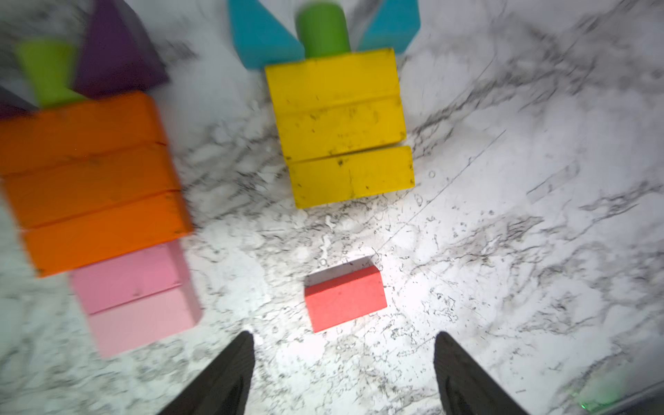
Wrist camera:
does the camera sit more than 3.5 in from the surface at (371,331)
Write 1 for yes and 0 for no. -> 1
does the camera sit more than 5 in from the loose red block at (344,297)
Write 1 for yes and 0 for no. -> 1
does the camera sit more than 13 in from the surface at (382,88)
Write 1 for yes and 0 for no. -> 0
does the camera sit more than 3 in from the surface at (410,112)
Write 1 for yes and 0 for no. -> 1
does the camera sit more than 2.3 in from the surface at (409,27)
Write 1 for yes and 0 for no. -> 1
